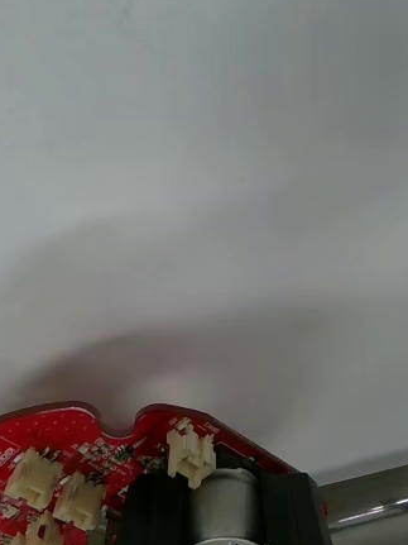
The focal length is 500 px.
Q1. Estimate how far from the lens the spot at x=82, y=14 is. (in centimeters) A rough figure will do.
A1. 9

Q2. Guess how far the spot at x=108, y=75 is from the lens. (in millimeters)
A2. 92

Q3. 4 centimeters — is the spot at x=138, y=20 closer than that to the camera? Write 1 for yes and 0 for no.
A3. 0

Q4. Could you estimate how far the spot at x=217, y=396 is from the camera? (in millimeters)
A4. 136

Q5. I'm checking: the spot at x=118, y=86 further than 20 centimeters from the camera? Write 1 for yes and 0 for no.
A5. 0

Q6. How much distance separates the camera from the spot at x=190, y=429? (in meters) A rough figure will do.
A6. 0.11

